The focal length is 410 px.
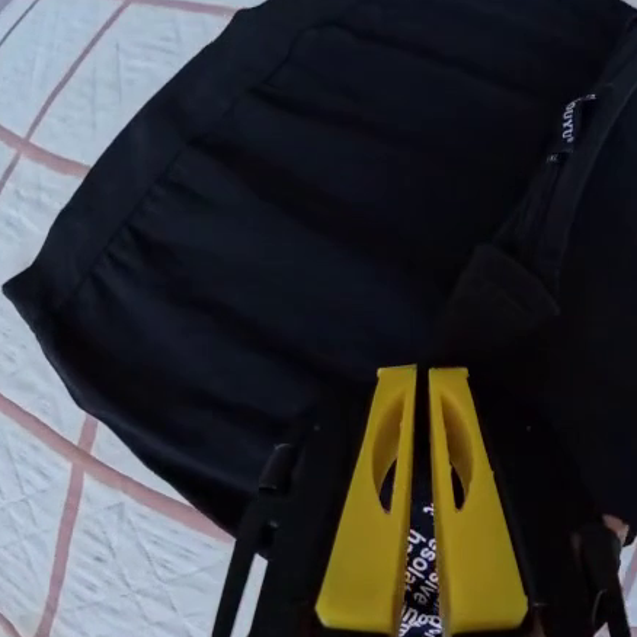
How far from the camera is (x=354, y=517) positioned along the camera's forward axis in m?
0.074

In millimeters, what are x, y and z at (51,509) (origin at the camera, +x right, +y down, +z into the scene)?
(-169, 106, 207)

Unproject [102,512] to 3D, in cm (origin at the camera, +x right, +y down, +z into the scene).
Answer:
(-12.9, 10.4, 20.4)

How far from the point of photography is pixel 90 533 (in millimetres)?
204

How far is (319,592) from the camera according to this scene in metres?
0.061

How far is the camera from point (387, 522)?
0.072 m

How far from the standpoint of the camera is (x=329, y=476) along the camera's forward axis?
8.5 centimetres

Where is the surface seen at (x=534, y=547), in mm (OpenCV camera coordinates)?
(39, 42, 60)

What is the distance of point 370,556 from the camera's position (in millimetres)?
66

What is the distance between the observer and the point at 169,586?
0.646 ft

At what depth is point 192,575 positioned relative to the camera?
0.644 ft

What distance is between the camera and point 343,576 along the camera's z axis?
6.3cm
